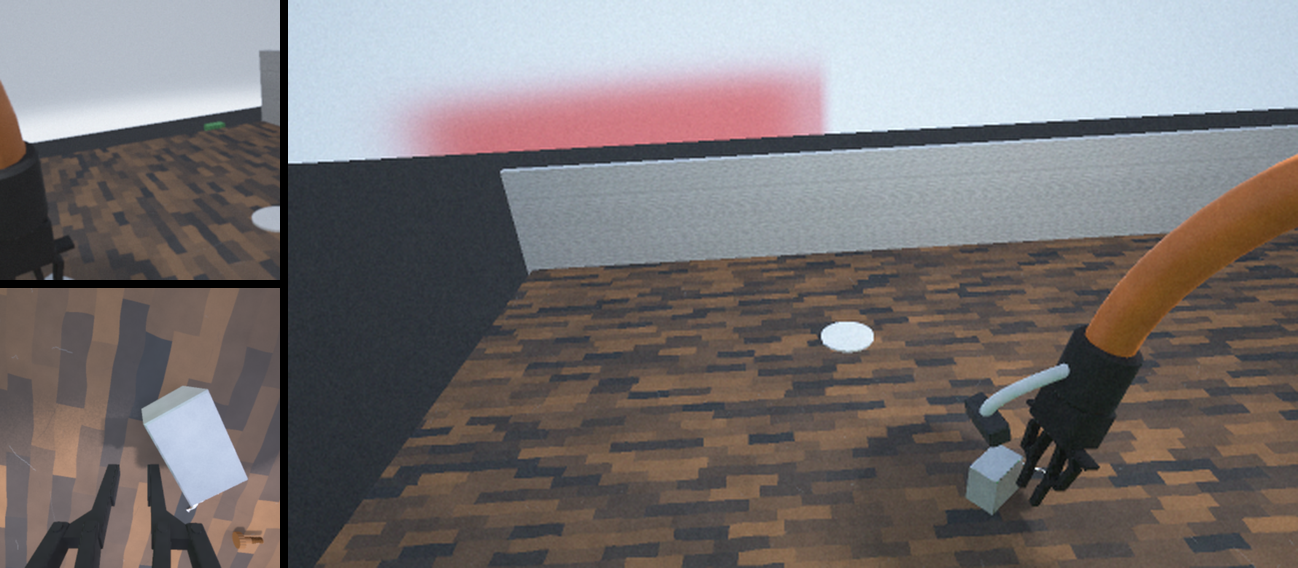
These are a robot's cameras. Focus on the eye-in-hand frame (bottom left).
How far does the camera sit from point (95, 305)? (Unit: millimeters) It's 123 mm away.
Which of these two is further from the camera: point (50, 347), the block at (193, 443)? I'd go with point (50, 347).
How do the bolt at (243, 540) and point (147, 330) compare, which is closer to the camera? Point (147, 330) is closest.
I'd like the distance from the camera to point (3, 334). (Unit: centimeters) Roughly 12.8 cm from the viewpoint.
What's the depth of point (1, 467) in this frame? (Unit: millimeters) Around 154 mm.
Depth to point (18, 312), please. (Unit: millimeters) The depth is 124 mm.
